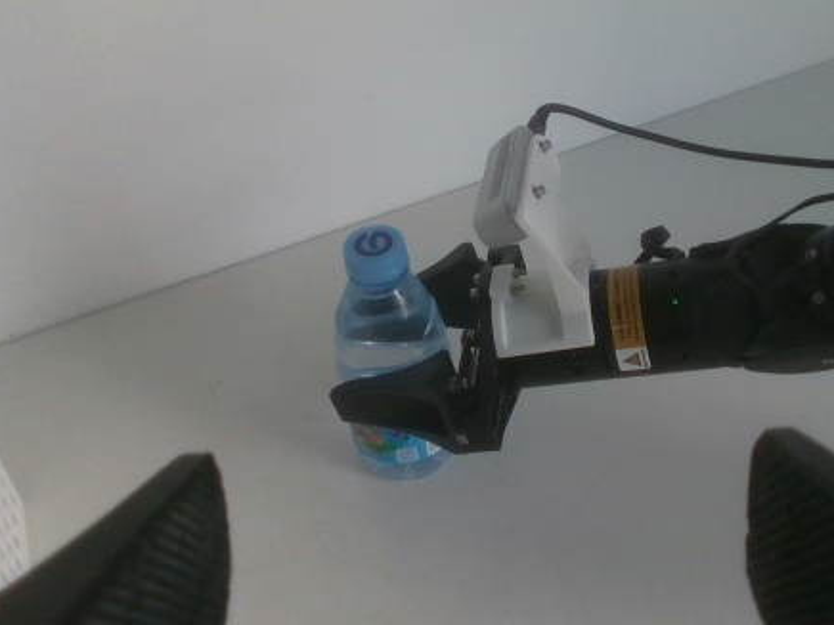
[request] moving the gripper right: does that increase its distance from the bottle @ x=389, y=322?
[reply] Yes
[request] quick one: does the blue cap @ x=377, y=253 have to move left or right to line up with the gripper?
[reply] Right
